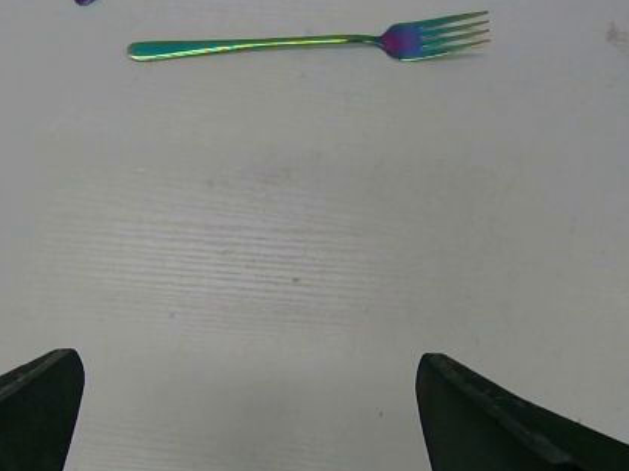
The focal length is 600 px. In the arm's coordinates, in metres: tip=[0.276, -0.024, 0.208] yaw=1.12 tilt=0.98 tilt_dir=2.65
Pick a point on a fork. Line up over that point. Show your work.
Fork: pixel (306, 43)
Where the gripper would land: (242, 355)
Gap right in the image ≈ 0.038 m
Gap up in the image ≈ 0.186 m
Image right, in the arm's axes = (cos(yaw), sin(yaw)) = (cos(1.12), sin(1.12)) = (0.436, 0.900)
Image up, in the arm's axes = (-sin(yaw), cos(yaw)) = (-0.900, 0.436)
Move = gap right × image right + gap up × image up = 0.038 × (0.436, 0.900) + 0.186 × (-0.900, 0.436) = (-0.151, 0.115) m
Goal = tip + move = (0.276, -0.024) + (-0.151, 0.115) = (0.125, 0.091) m
Distance to move = √((-0.151)² + 0.115²) = 0.190 m
Lined up before the move (within 0.02 m)? 0.190 ≥ 0.02, so no
